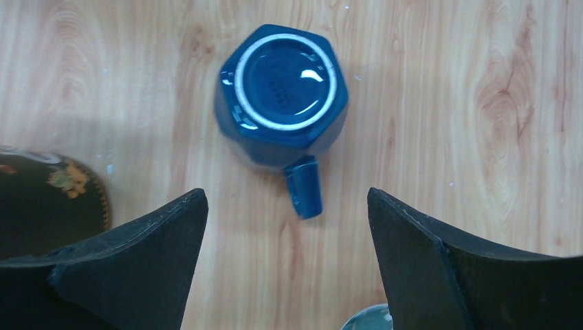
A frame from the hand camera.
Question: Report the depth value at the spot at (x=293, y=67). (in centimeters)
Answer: 13.9cm

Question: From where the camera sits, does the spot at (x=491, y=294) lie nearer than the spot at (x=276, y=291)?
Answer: yes

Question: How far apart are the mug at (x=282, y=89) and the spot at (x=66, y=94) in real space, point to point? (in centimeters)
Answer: 20.0cm

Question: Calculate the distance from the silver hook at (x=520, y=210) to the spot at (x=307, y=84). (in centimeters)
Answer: not found

